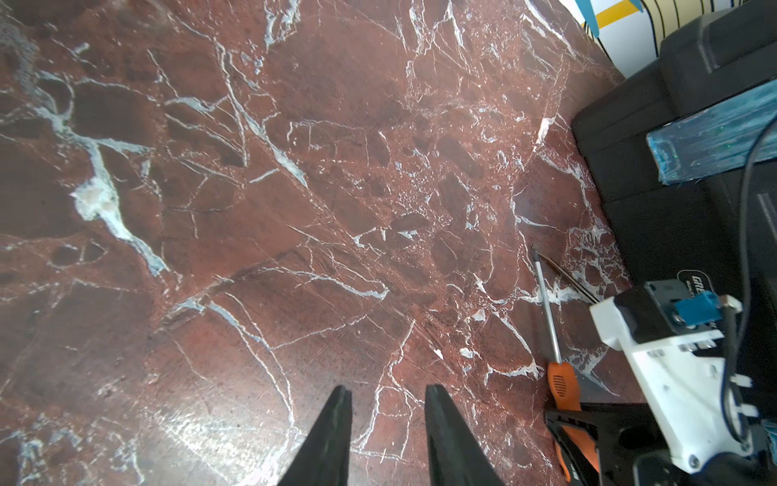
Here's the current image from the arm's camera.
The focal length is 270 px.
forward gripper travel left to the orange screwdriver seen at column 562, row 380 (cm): 10.2
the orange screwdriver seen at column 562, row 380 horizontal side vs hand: right
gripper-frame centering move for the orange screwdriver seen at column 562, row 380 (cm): right by 15.7; down by 12.6
